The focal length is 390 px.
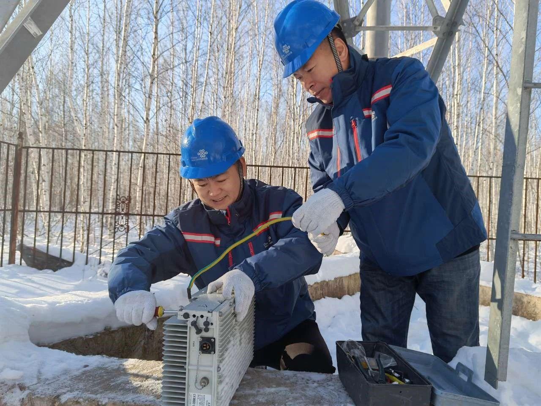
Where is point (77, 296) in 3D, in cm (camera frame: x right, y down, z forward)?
(-151, 73, 310)

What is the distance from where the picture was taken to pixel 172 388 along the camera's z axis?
4.15ft

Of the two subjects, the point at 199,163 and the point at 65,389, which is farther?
the point at 199,163

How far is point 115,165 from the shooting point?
494 inches

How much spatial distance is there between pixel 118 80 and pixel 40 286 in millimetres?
6866

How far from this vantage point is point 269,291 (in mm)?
2182

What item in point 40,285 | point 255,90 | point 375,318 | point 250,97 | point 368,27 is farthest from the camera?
point 250,97

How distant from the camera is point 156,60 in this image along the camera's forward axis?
31.0 feet

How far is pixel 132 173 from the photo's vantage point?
1894cm

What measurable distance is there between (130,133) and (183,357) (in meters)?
20.9

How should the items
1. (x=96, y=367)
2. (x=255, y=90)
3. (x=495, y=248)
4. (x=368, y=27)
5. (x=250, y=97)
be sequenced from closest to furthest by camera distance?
(x=495, y=248), (x=96, y=367), (x=368, y=27), (x=255, y=90), (x=250, y=97)

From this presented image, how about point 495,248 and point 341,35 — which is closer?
point 495,248

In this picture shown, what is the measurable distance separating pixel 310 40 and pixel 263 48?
13.4m

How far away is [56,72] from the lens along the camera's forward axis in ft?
58.2

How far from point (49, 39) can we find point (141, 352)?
1369 centimetres

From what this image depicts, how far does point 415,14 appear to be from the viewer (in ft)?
55.0

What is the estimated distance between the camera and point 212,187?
2.10 meters

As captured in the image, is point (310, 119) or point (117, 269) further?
point (310, 119)

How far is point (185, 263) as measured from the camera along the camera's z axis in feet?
7.41

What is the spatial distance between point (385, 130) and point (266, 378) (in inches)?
47.3

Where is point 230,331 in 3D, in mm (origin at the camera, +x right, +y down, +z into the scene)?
(-136, 442, 1356)

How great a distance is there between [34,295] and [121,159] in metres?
11.8

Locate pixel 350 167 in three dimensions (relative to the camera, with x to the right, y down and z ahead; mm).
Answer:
(390, -175, 1933)
